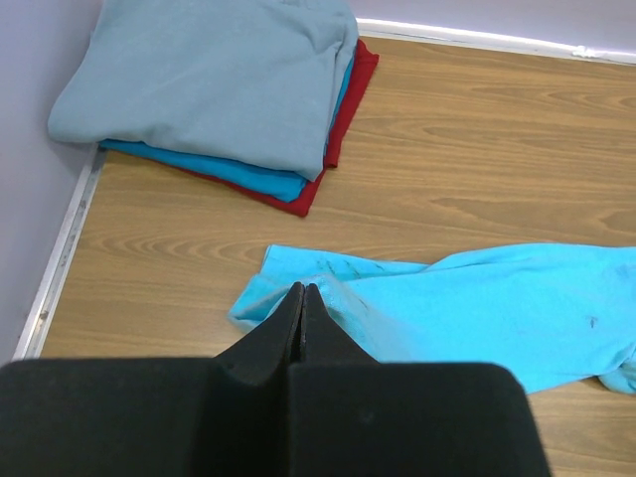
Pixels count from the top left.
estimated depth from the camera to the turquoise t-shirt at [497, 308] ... 363 millimeters
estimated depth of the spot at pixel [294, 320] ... 105 millimeters
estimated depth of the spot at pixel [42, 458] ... 29 millimeters
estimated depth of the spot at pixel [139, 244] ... 387 millimeters
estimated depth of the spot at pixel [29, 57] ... 363 millimeters
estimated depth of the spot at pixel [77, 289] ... 369 millimeters
